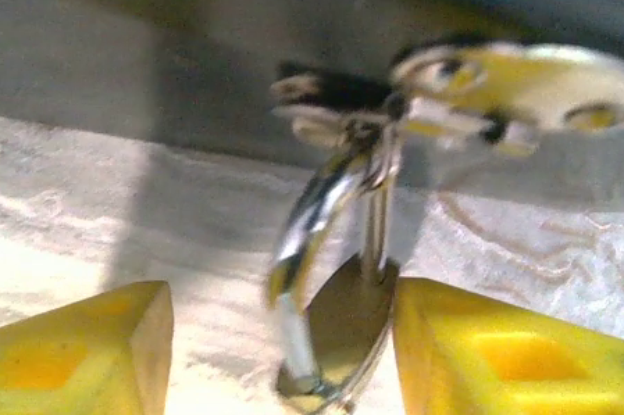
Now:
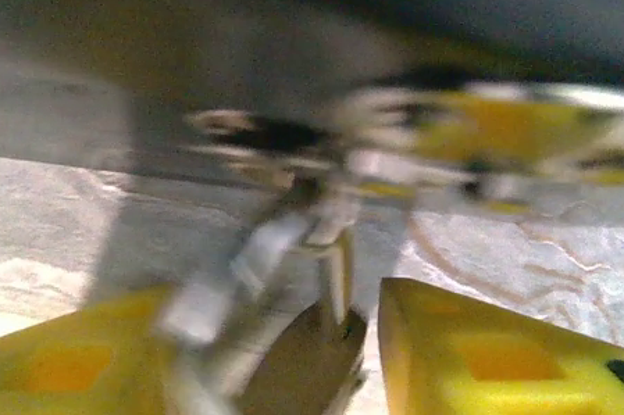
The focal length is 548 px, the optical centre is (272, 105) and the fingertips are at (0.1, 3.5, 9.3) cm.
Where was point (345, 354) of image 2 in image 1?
[383, 296]
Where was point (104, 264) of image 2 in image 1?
[176, 221]
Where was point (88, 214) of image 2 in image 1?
[160, 179]
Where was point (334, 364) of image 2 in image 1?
[378, 301]
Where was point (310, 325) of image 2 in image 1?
[352, 270]
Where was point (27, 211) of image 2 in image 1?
[109, 177]
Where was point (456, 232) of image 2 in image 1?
[480, 194]
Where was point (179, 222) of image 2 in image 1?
[238, 186]
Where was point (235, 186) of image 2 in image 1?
[280, 161]
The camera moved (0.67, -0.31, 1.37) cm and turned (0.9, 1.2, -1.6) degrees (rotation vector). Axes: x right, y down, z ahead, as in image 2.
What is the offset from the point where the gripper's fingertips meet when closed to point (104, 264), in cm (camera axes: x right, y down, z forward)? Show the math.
Same point in image 1: (176, 221)
Lens distortion: small
Without the rotation = (176, 221) rotated by (-0.9, -1.2, 1.6) degrees = (160, 228)
Parallax in x = 160 - 104 = 56 px
Pixels from centre = 160 - 272 = -112 px
Depth = (focal length · move right - pixels from centre · move ahead) / parallax = (548 · 0.67 - (-112) · 1.37) / 56 = (367.16 - (-153.44)) / 56 = 520.6 / 56 = 9.3 cm
Right of the camera = (x - centre x) · depth / focal length = (104 - 272) · 9.3 / 548 = -2.9 cm
Down from the camera = (y - centre y) · depth / focal length = (264 - 105) · 9.3 / 548 = 2.7 cm
Offset = (right, down, depth) - fingertips = (-2.9, 2.7, 9.3) - (0.1, 3.5, 9.3) = (-3.0, -0.8, 0.0) cm
Between the fingers? maybe
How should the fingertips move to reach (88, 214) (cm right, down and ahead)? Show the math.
Same point in image 1: (160, 179)
Lens distortion: small
Without the rotation = (160, 179) rotated by (-0.9, -1.2, 1.6) degrees = (146, 185)
Parallax in x = 146 - 88 = 58 px
Pixels from centre = 146 - 272 = -126 px
Depth = (focal length · move right - pixels from centre · move ahead) / parallax = (548 · 0.67 - (-126) · 1.37) / 58 = (367.16 - (-172.62)) / 58 = 539.78 / 58 = 9.3 cm
Right of the camera = (x - centre x) · depth / focal length = (88 - 272) · 9.3 / 548 = -3.1 cm
Down from the camera = (y - centre y) · depth / focal length = (214 - 105) · 9.3 / 548 = 1.8 cm
Offset = (right, down, depth) - fingertips = (-3.1, 1.8, 9.3) - (0.1, 3.5, 9.3) = (-3.2, -1.7, 0.0) cm
Between the fingers? maybe
